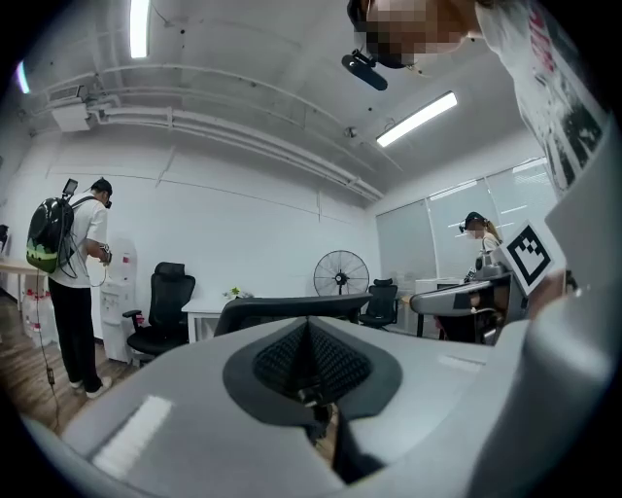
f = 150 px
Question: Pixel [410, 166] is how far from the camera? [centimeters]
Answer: 260.9

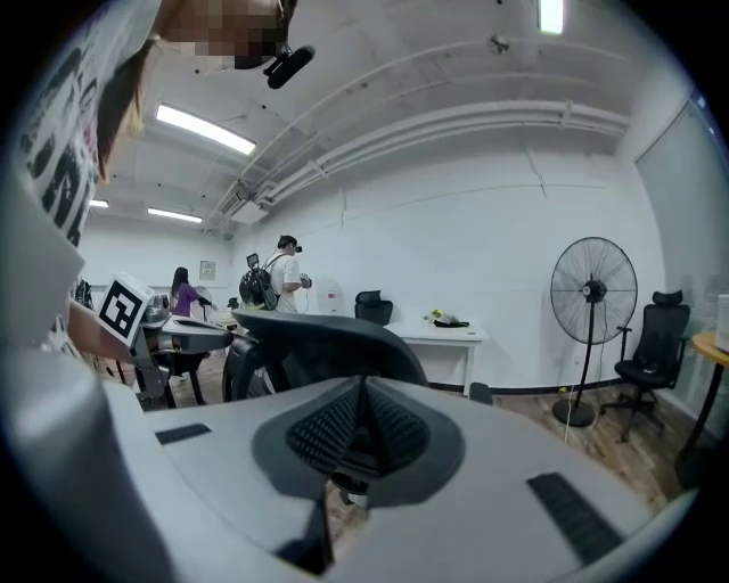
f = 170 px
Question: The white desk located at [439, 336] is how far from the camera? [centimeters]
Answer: 123.2

